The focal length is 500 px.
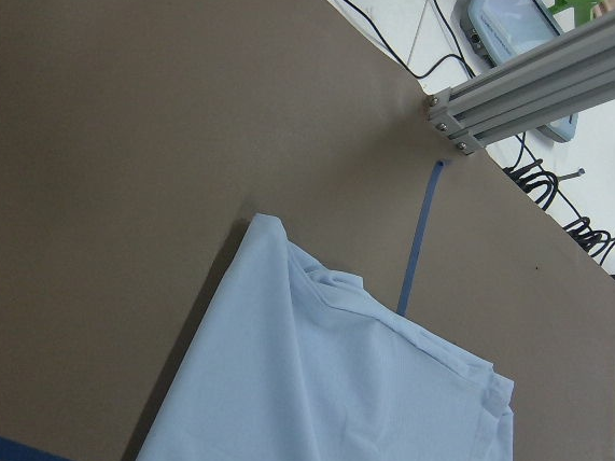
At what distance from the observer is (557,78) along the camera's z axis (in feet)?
1.332

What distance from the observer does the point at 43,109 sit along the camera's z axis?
279 millimetres

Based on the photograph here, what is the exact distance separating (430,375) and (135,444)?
0.829 feet

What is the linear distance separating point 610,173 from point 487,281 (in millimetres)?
684

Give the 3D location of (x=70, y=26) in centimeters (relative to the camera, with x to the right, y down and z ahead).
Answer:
(-14.3, -12.3, 29.8)

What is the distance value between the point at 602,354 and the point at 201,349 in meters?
0.543

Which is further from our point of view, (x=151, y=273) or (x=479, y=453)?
(x=479, y=453)

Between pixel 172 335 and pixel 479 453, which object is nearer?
pixel 172 335

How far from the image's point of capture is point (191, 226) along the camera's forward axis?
32.1cm

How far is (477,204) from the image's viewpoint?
524 mm

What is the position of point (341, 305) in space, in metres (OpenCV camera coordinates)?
(0.026, 0.057, 0.385)

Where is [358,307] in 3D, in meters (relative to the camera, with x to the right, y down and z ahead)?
(0.040, 0.060, 0.395)

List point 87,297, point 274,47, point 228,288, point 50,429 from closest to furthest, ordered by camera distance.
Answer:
point 50,429 → point 87,297 → point 228,288 → point 274,47

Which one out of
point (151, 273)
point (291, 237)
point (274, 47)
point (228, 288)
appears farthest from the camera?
point (274, 47)

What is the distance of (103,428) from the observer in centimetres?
26.6

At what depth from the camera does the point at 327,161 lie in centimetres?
40.7

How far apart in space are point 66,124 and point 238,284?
0.470ft

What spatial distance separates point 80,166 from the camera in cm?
28.6

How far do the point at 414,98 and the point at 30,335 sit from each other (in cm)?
38.6

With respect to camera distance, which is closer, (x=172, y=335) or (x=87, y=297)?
(x=87, y=297)

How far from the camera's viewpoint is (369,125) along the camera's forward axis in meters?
0.445

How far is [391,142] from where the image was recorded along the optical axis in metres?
0.458

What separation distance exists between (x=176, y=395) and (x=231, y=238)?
0.345 ft
